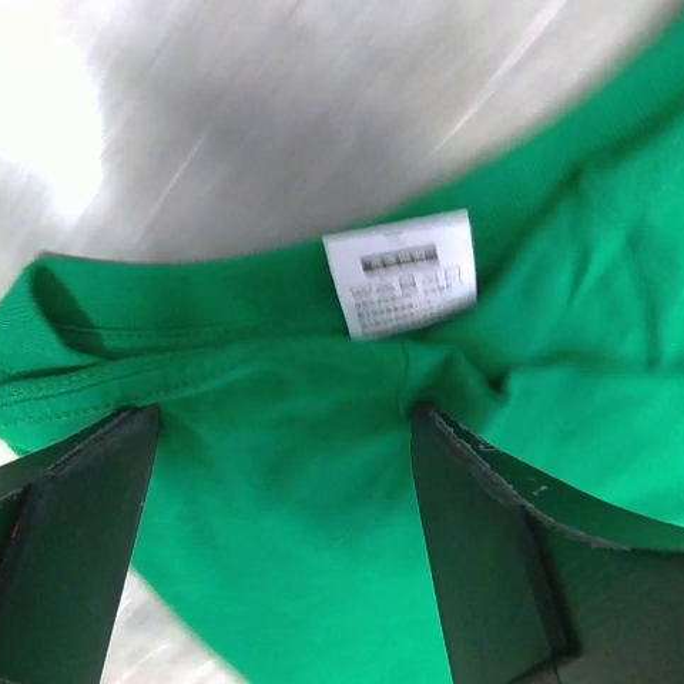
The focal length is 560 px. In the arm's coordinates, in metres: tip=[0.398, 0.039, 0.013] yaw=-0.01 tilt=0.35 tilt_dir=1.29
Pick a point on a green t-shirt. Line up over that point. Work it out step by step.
Green t-shirt: at (606, 356)
Going straight down, the gripper lands at: (282, 411)
Error right in the picture ≈ 0.083 m
Error up in the picture ≈ 0.016 m
Picture right, in the arm's axes = (cos(yaw), sin(yaw)) = (cos(-0.01), sin(-0.01)) = (1.000, -0.010)
Picture up, in the arm's axes = (-sin(yaw), cos(yaw)) = (0.010, 1.000)
Move = error right × picture right + error up × picture up = 0.083 × (1.000, -0.010) + 0.016 × (0.010, 1.000) = (0.083, 0.015) m
Goal = tip + move = (0.398, 0.039) + (0.083, 0.015) = (0.481, 0.054) m
Distance to move = √(0.083² + 0.015²) = 0.084 m
Lined up to begin with (within 0.02 m)? 0.084 ≥ 0.02, so no
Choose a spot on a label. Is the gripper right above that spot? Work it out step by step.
Label: at (402, 277)
Going straight down, the gripper lands at: (282, 411)
Error right in the picture ≈ 0.028 m
Error up in the picture ≈ 0.040 m
Picture right, in the arm's axes = (cos(yaw), sin(yaw)) = (cos(-0.01), sin(-0.01)) = (1.000, -0.010)
Picture up, in the arm's axes = (-sin(yaw), cos(yaw)) = (0.010, 1.000)
Move = error right × picture right + error up × picture up = 0.028 × (1.000, -0.010) + 0.040 × (0.010, 1.000) = (0.028, 0.040) m
Goal = tip + move = (0.398, 0.039) + (0.028, 0.040) = (0.426, 0.079) m
Distance to move = √(0.028² + 0.040²) = 0.049 m
Lined up (within 0.02 m)? 0.049 ≥ 0.02, so no
